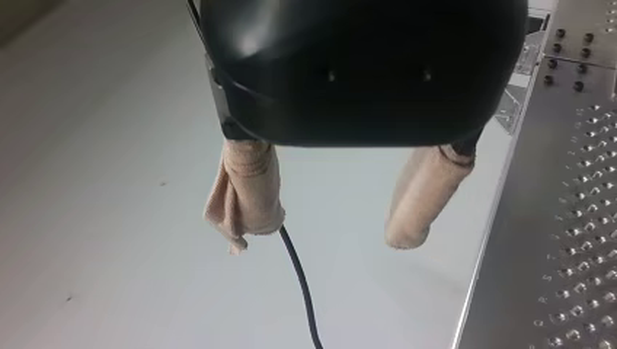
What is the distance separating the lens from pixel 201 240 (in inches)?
47.11

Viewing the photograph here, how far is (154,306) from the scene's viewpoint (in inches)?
43.07

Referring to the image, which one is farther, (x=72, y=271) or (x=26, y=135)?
(x=26, y=135)

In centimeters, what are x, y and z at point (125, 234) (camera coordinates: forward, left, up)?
(122.5, 51.8, -12.9)

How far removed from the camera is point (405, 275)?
3.689ft

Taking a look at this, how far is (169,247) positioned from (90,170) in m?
0.418

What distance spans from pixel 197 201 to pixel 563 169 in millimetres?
1040

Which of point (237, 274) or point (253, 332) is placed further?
point (237, 274)

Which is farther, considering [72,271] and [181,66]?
[181,66]

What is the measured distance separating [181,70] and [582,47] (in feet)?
4.696

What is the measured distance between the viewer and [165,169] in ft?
4.455

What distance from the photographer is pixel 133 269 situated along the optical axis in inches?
45.63

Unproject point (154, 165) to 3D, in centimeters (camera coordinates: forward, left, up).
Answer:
(137.2, 49.1, 7.2)

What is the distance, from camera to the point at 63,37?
1.874 metres

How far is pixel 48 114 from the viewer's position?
1.569 m

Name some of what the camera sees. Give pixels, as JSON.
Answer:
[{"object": "thin black cable", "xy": [304, 288]}]

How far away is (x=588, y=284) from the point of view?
0.341 metres

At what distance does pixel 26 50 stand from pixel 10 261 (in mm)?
1067
